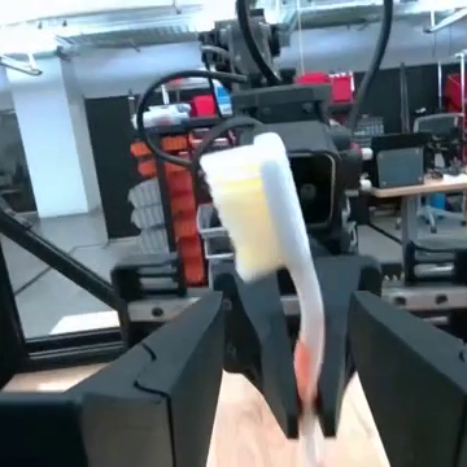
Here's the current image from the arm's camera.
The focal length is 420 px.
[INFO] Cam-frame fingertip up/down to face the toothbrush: Up.
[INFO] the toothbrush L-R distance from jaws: 0.9 cm left.
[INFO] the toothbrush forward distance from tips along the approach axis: 1.5 cm.
